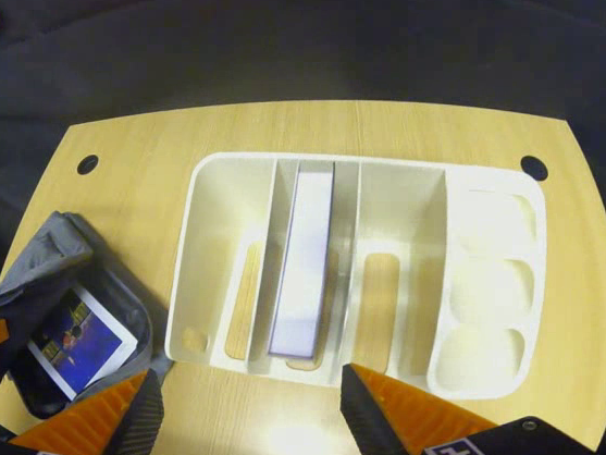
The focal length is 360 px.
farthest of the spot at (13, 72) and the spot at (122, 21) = The spot at (13, 72).
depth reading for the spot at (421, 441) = 3 inches.
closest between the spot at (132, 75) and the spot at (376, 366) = The spot at (376, 366).
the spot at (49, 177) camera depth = 25 inches.
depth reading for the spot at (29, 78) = 18 inches.
